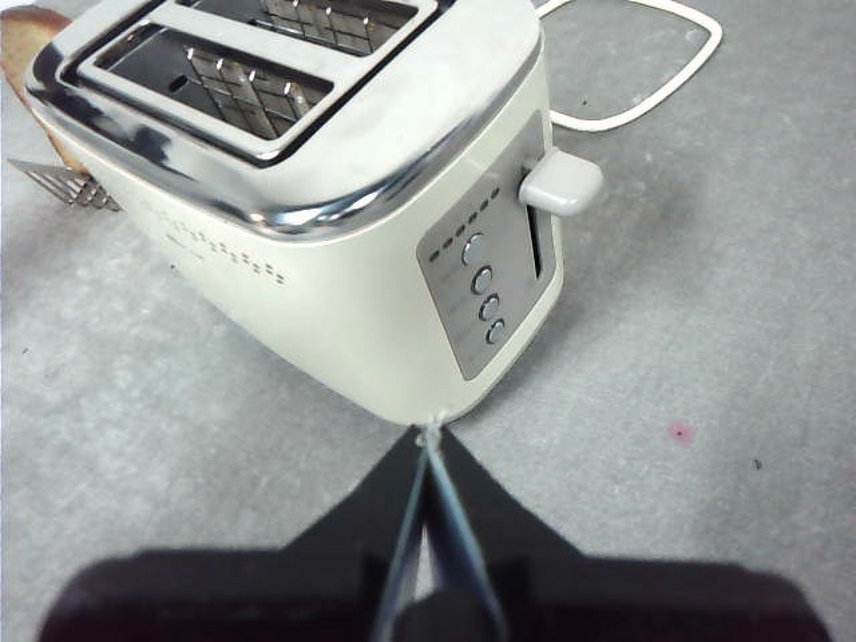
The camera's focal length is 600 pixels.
Question: distance from camera to the toaster at (343, 166)? (Unit: cm) Answer in JSON.
Answer: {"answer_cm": 20.8}

Question: Is the button at (483, 280) at a distance of less than 20 cm from the tips of the gripper fingers? Answer in JSON.
Answer: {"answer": true}

Question: Up or down, in the image from the gripper's camera, to point the fingers at the toaster at (343, 166)? Answer in JSON.
Answer: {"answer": "up"}

Question: Sideways distance, fingertips to the toaster at (343, 166)? (Unit: cm) Answer in JSON. Use signs: + is right.
Answer: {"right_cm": -3.2}

